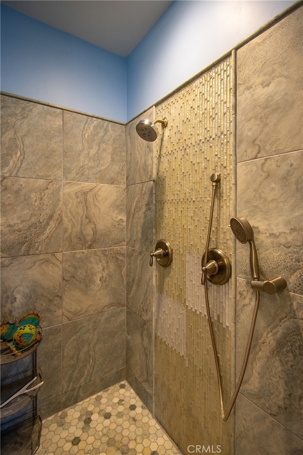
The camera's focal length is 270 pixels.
From this vantage point, how far off is the handheld shower holder?
0.797 m
camera to the beige stone wall tile @ (x=93, y=150) distance pls
1.539 m
From the camera, how far is the handheld shower wand @ (x=248, y=236)?
0.875 m
Tell me how far into the scene the spot at (x=188, y=199) sits, measured from the camera.
1.175 m
Which has more distance from the camera: the spot at (x=260, y=349) or the spot at (x=197, y=369)?
the spot at (x=197, y=369)
Quick sanity check: the spot at (x=235, y=63) more than 0.5 m out from the camera? Yes or no?
yes
